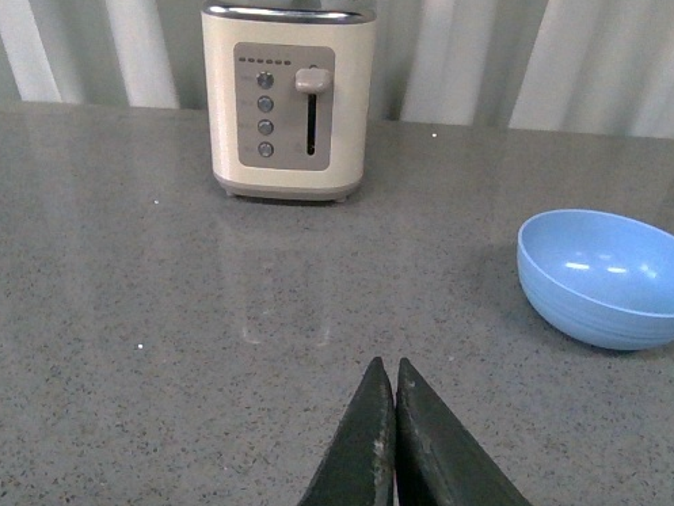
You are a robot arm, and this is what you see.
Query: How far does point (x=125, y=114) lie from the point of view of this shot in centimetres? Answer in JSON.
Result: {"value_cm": 76.9}
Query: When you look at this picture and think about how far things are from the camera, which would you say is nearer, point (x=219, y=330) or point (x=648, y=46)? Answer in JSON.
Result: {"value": "point (x=219, y=330)"}
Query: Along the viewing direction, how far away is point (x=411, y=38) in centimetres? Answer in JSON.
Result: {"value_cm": 72.3}
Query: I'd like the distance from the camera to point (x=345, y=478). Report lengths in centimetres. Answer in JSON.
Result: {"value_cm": 6.8}
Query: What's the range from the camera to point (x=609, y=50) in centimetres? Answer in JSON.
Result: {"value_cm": 71.1}
